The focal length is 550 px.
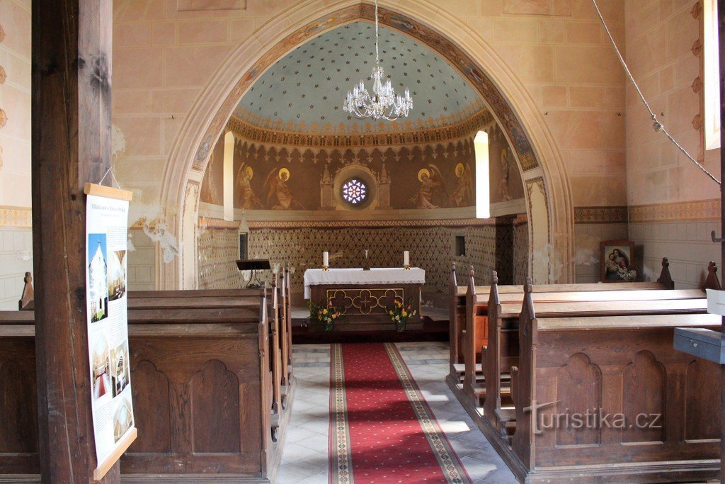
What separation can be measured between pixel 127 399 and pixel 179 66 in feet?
25.2

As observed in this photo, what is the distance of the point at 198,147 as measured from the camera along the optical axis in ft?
31.2

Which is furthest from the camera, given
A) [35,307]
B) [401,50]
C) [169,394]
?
[401,50]

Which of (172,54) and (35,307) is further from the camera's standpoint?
(172,54)

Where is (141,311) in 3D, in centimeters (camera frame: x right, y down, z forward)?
(-186, 58, 466)

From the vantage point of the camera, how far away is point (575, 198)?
953cm

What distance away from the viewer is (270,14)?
9.51 meters

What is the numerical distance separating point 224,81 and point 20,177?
3.50m

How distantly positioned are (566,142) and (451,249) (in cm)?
553

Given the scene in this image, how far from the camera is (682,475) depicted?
161 inches

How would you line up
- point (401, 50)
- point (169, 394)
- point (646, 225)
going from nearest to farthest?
1. point (169, 394)
2. point (646, 225)
3. point (401, 50)

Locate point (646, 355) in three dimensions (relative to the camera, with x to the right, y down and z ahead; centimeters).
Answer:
(212, 85, 414)

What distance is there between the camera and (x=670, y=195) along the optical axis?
8.23 meters

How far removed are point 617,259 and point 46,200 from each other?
856cm

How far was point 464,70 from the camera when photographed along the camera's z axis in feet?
33.4

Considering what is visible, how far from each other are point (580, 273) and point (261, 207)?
8.63 m

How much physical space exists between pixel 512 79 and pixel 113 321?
8336 millimetres

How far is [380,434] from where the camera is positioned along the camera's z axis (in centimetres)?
532

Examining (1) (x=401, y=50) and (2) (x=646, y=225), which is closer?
(2) (x=646, y=225)

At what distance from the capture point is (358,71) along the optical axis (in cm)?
1409

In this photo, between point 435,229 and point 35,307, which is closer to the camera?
point 35,307

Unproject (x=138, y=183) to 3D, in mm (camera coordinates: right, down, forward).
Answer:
(-3784, -980, 9359)

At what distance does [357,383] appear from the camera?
23.5 ft
